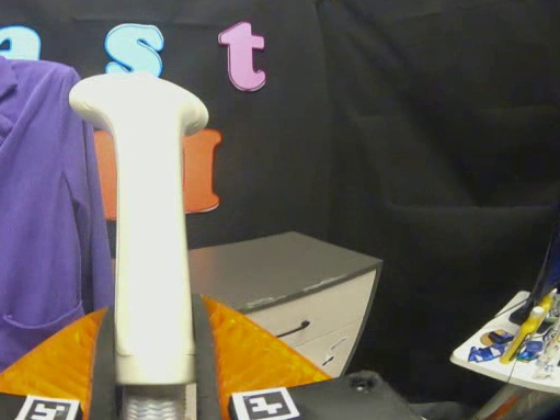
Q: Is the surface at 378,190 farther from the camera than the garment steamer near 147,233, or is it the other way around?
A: surface at 378,190
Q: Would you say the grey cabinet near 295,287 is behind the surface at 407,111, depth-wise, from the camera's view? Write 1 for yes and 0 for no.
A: 0
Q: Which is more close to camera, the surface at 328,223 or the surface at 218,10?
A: surface at 218,10
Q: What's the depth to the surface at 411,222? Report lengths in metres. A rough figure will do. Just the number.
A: 1.4
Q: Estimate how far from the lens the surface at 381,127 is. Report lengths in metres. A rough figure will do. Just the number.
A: 1.5
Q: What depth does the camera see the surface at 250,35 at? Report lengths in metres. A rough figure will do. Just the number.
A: 1.3
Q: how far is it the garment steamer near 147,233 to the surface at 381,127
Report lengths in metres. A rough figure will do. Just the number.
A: 1.5
